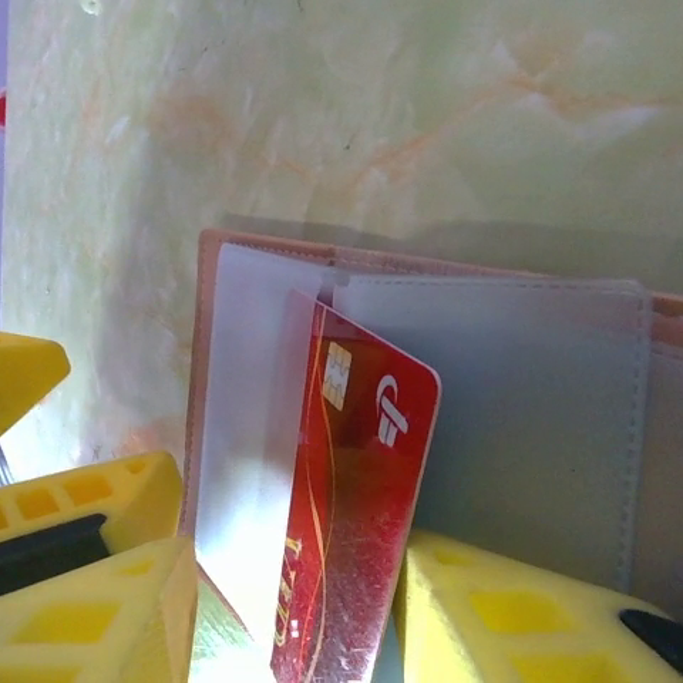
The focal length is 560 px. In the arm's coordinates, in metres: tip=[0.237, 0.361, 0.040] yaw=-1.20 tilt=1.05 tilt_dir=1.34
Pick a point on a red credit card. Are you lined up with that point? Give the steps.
Red credit card: at (372, 399)
Where the gripper would land if lowered vertically: (348, 546)
Gap right in the image ≈ 0.009 m
Gap up in the image ≈ 0.026 m
Image right, in the arm's axes = (cos(yaw), sin(yaw)) = (cos(-1.20), sin(-1.20)) = (0.362, -0.932)
Image up, in the arm's axes = (-sin(yaw), cos(yaw)) = (0.932, 0.362)
Move = gap right · image right + gap up · image up = 0.009 · (0.362, -0.932) + 0.026 · (0.932, 0.362) = (0.027, 0.001) m
New position = tip + move = (0.237, 0.361) + (0.027, 0.001) = (0.264, 0.362) m
Distance to move = √(0.027² + 0.001²) = 0.027 m
Lined up (within 0.02 m)? 0.027 ≥ 0.02, so no
